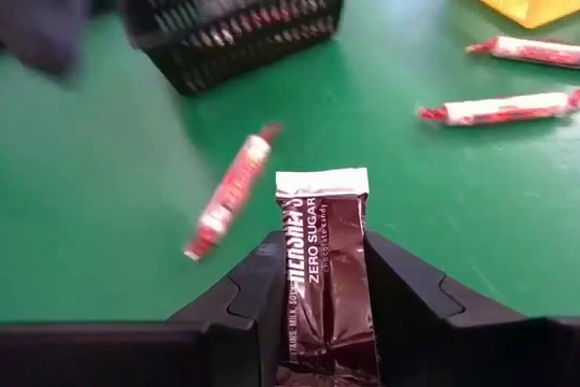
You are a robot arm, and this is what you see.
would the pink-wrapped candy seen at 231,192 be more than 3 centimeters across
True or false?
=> false
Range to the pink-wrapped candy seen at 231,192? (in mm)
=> 189
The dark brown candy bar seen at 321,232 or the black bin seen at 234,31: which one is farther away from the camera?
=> black bin
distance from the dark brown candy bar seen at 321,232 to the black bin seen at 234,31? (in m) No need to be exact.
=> 0.18
